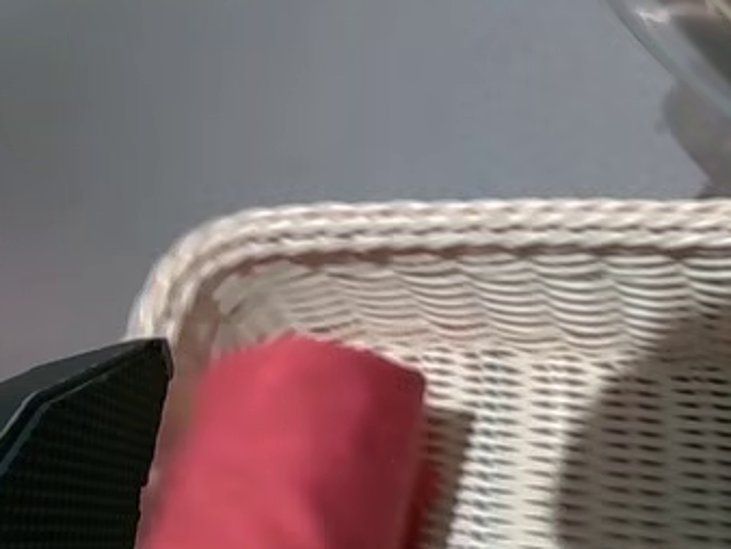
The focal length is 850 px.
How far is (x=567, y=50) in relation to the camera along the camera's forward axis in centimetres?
87.0

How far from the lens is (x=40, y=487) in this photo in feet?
0.266

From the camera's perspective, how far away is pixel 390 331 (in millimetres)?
327

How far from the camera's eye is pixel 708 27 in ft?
1.195

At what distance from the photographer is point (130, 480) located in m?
0.098

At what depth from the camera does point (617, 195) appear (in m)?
0.743

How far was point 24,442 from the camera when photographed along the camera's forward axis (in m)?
0.080
